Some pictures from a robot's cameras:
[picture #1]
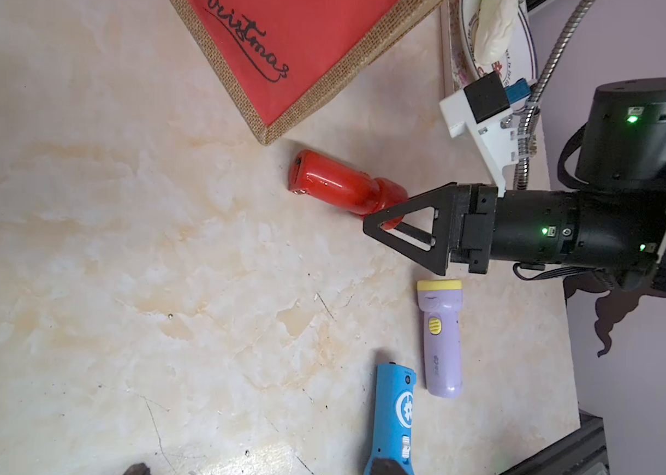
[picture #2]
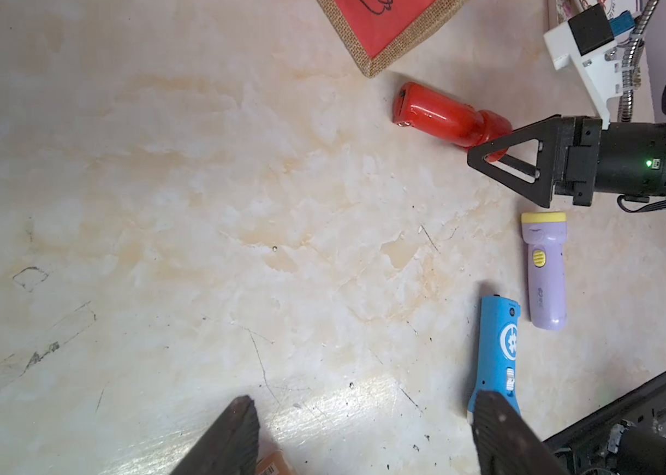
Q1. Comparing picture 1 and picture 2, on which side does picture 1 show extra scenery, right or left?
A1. right

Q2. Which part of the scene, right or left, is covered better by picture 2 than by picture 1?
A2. left

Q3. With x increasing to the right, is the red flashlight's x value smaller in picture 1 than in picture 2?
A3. yes

